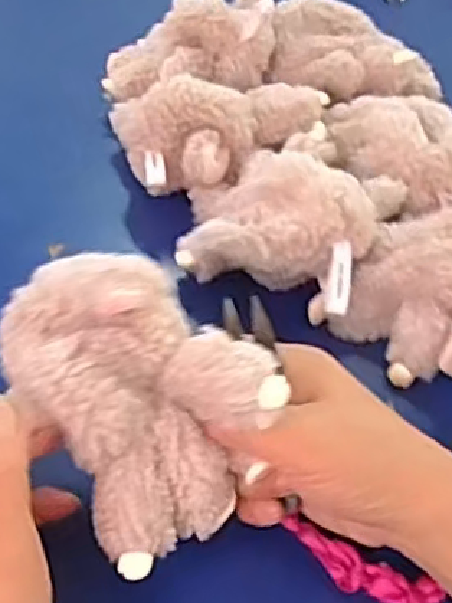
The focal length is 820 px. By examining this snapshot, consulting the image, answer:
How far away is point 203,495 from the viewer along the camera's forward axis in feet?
1.12

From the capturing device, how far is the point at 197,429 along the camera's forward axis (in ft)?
1.11

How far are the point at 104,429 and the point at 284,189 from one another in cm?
20.0

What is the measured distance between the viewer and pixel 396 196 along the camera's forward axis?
49.0cm

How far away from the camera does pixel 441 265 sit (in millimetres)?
446

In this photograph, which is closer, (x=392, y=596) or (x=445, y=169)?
(x=392, y=596)

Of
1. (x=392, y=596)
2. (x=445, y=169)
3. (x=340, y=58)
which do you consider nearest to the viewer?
(x=392, y=596)

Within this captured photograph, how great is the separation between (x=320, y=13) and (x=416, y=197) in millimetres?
176

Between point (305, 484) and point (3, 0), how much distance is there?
2.282ft

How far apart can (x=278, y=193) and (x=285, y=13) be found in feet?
0.61

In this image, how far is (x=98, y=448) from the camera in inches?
12.51

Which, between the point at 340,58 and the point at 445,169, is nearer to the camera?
the point at 445,169

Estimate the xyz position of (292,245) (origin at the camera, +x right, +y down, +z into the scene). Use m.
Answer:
(0.036, -0.030, 0.446)

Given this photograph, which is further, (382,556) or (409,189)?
(409,189)

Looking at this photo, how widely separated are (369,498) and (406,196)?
0.737ft

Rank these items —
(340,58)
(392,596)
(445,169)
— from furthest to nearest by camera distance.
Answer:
(340,58), (445,169), (392,596)

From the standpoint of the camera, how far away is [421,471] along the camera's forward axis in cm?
33.5

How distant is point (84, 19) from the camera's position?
886mm

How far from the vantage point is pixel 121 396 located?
317 mm

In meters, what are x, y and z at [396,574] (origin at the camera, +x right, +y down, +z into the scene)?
(0.078, 0.125, 0.362)

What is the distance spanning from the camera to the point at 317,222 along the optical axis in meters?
0.43

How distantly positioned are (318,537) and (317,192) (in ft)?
0.59

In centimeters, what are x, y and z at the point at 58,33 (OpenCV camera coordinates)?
(-17.5, -27.7, 87.9)
